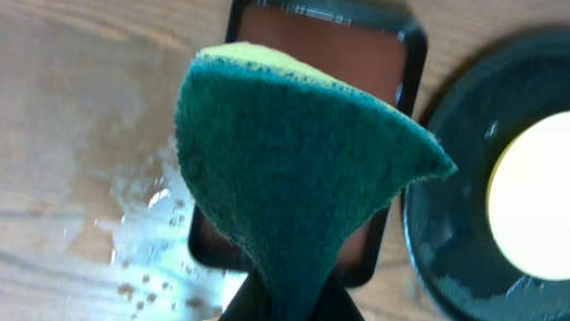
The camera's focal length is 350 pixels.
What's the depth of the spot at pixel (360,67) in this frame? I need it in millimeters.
361 mm.

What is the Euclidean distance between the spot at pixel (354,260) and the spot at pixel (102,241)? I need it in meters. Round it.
Just about 0.27 m.

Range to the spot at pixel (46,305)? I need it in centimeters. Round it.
37 cm from the camera.

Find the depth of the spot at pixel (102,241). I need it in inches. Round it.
It's roughly 15 in from the lens.

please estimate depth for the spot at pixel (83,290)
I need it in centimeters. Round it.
Approximately 38 cm.

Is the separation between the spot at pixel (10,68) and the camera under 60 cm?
yes

